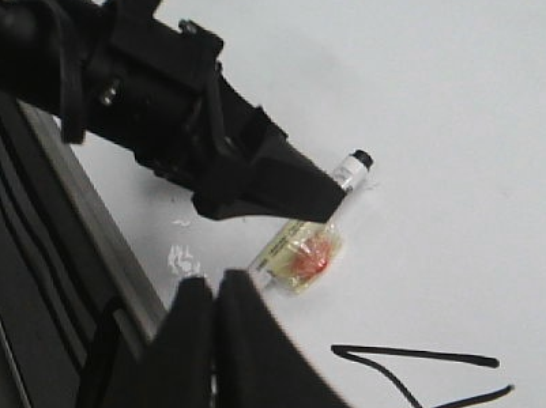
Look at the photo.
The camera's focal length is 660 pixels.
Measure the marker near (301, 255) to the surface at (509, 385), straight line. Give it in centimeters. Tell me briefly.
Answer: Approximately 12.2cm.
Measure the surface at (454, 139) to the surface at (526, 124), straight line. Give it in centimeters. Tell me briefly.
Answer: Approximately 4.0cm.
Measure the surface at (317, 325) to the surface at (528, 44), straight line. Give it in centimeters. Tell me briefly.
Answer: Approximately 21.5cm.
Measure the surface at (67, 195) to the surface at (192, 3), straight line. Give it in centimeters. Tell me briefly.
Answer: Approximately 19.1cm.
Give me the depth of the marker near (301, 255). Give it in centimeters. Tell me briefly.
Answer: About 39.2cm.
Range to the surface at (67, 195), in centimeters? Tell me briefly.
Answer: Maybe 49.6cm.
Which of these is closer to the viewer: the surface at (526, 124) or the surface at (192, 3)? Tell me briefly.
Answer: Should be the surface at (526, 124).
Range to the surface at (509, 385), in centimeters? Tell me briefly.
Answer: I'd say 34.6cm.
